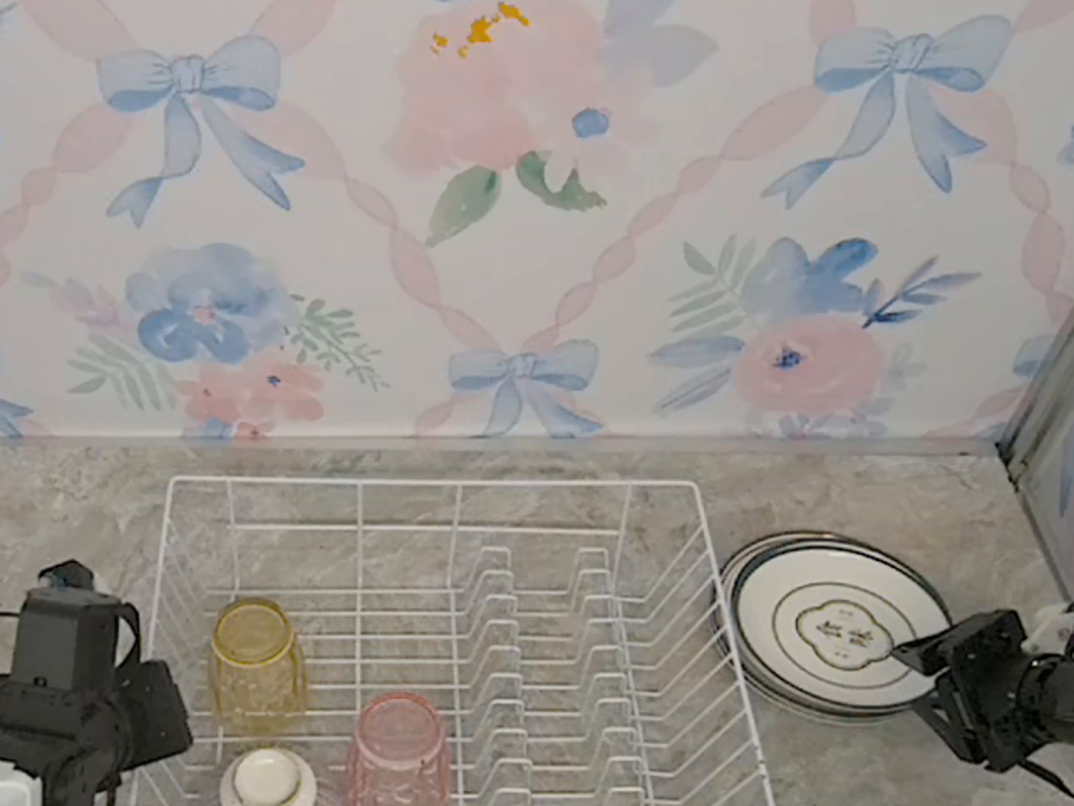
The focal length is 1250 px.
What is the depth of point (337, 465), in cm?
121.7
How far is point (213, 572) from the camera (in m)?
1.135
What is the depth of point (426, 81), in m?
0.978
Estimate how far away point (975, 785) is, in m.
1.001
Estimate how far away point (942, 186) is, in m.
1.049
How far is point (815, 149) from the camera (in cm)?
102.1
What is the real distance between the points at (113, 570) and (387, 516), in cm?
25.9
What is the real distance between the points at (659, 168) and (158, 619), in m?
0.555
